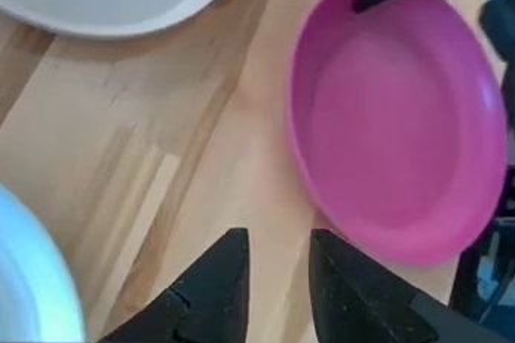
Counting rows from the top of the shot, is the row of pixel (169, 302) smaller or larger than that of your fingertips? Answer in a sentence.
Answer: The row number is larger for pixel (169, 302).
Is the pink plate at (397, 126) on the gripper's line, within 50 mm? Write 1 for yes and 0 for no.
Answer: 0
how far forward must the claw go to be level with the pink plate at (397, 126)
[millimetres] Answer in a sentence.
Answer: Measured along the approach axis, the fingertips are short of the pink plate at (397, 126) by 241 mm.
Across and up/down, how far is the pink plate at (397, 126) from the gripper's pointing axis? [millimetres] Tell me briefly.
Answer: Move the gripper 102 mm right and 36 mm down.
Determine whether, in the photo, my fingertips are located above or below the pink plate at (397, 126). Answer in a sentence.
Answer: In the photo, the fingertips are below the pink plate at (397, 126).
